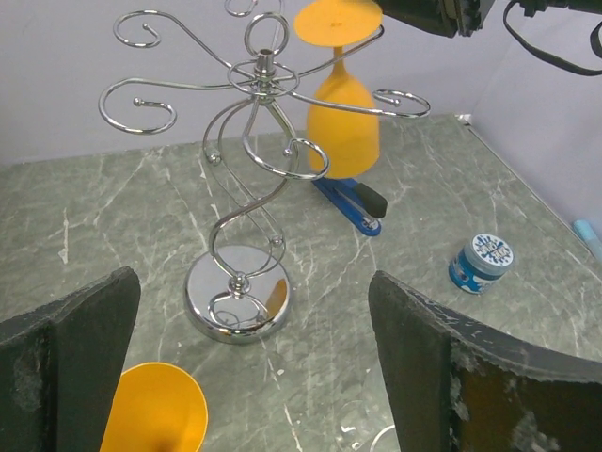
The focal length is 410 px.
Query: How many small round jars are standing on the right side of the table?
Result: One jar
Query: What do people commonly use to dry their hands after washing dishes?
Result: A towel
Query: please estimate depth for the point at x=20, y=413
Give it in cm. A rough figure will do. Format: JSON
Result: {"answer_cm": 7}
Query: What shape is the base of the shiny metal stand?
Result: The base is a round disc.
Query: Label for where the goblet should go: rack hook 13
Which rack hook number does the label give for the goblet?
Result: The label gives rack hook 13.
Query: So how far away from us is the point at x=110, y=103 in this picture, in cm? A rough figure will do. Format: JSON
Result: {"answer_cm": 63}
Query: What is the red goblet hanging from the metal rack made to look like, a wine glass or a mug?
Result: It looks like a wine glass, but it is yellow-orange rather than red.
